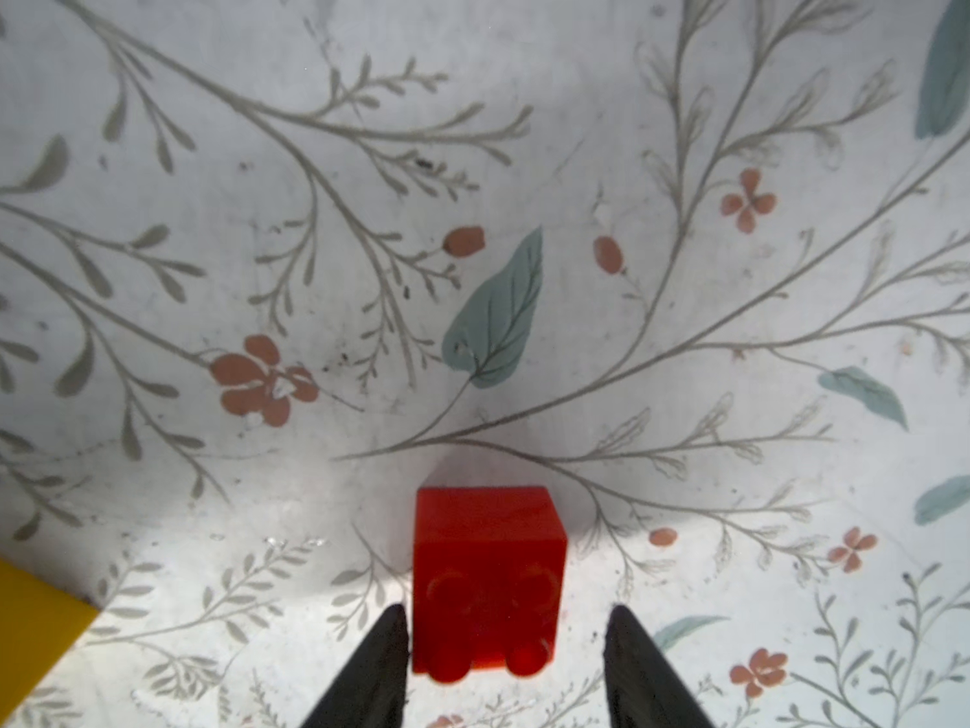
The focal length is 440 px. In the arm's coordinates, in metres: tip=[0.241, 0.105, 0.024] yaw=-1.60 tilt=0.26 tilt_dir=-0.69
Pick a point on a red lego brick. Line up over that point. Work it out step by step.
Red lego brick: at (489, 535)
Spot straight below the gripper: (515, 629)
Gap right in the image ≈ -0.006 m
Gap up in the image ≈ 0.023 m
Image right, in the arm's axes = (cos(yaw), sin(yaw)) = (cos(-1.60), sin(-1.60)) = (-0.029, -1.000)
Image up, in the arm's axes = (-sin(yaw), cos(yaw)) = (1.000, -0.029)
Move = gap right × image right + gap up × image up = -0.006 × (-0.029, -1.000) + 0.023 × (1.000, -0.029) = (0.023, 0.005) m
Goal = tip + move = (0.241, 0.105) + (0.023, 0.005) = (0.264, 0.110) m
Distance to move = √(0.023² + 0.005²) = 0.024 m
Lined up before moving (within 0.02 m)? 0.024 ≥ 0.02, so no
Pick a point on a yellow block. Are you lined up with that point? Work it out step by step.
Yellow block: at (28, 629)
Spot straight below the gripper: (515, 629)
Gap right in the image ≈ -0.099 m
Gap up in the image ≈ 0.005 m
Image right, in the arm's axes = (cos(yaw), sin(yaw)) = (cos(-1.60), sin(-1.60)) = (-0.029, -1.000)
Image up, in the arm's axes = (-sin(yaw), cos(yaw)) = (1.000, -0.029)
Move = gap right × image right + gap up × image up = -0.099 × (-0.029, -1.000) + 0.005 × (1.000, -0.029) = (0.008, 0.099) m
Goal = tip + move = (0.241, 0.105) + (0.008, 0.099) = (0.249, 0.204) m
Distance to move = √(0.008² + 0.099²) = 0.099 m
Lined up (within 0.02 m)? 0.099 ≥ 0.02, so no
